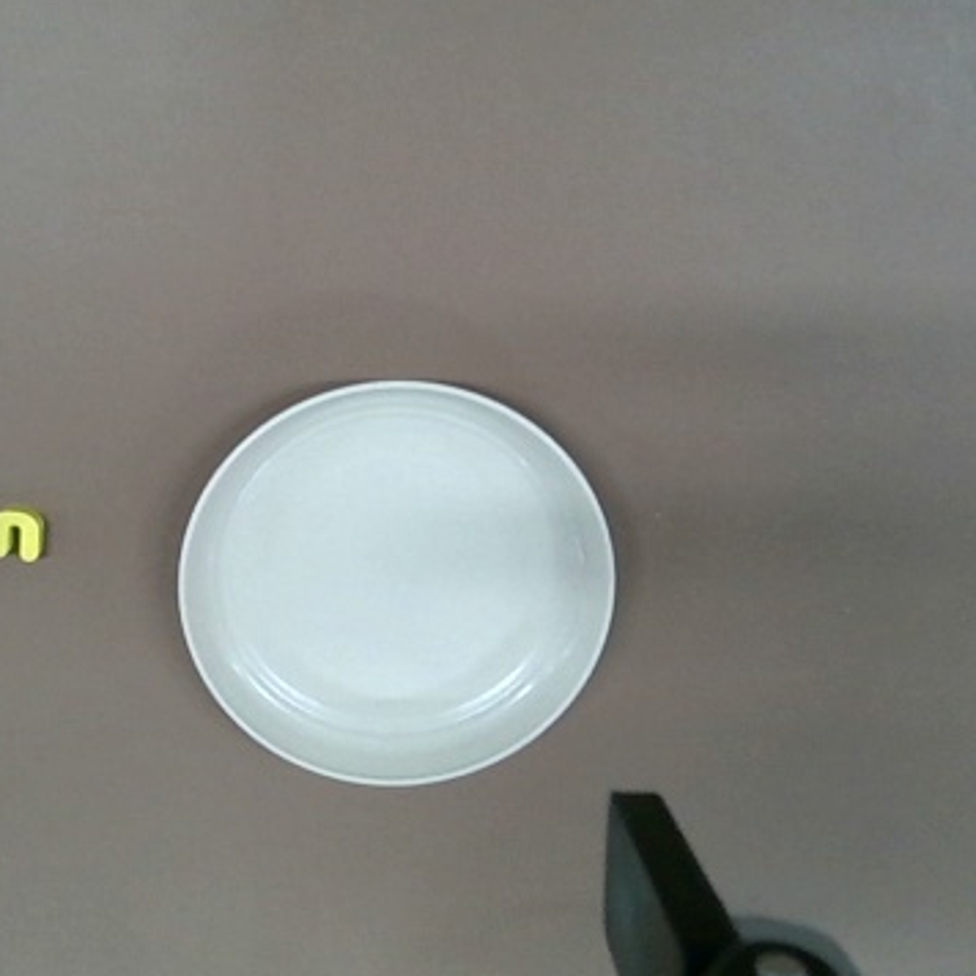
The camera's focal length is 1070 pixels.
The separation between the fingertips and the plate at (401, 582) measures 0.339m.
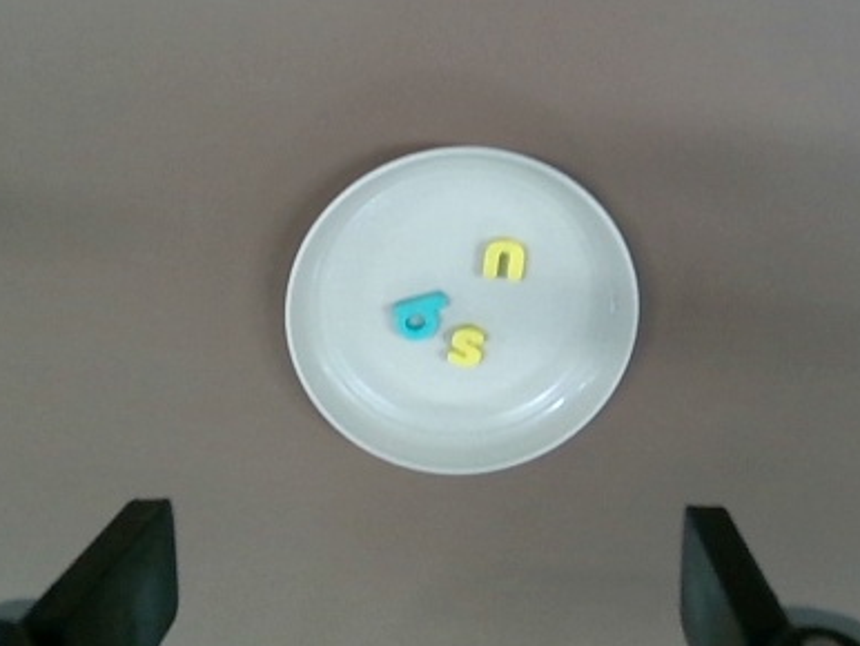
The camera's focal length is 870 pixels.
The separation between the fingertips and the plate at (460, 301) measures 0.339m.
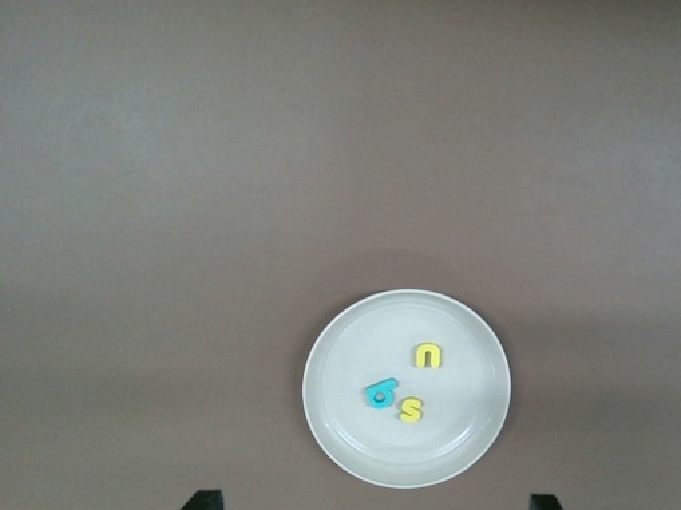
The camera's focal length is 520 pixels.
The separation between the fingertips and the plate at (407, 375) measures 0.346m.
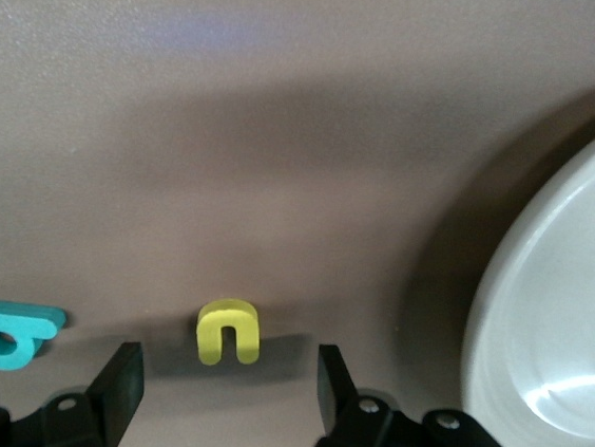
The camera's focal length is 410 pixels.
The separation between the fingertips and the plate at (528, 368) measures 0.119m.
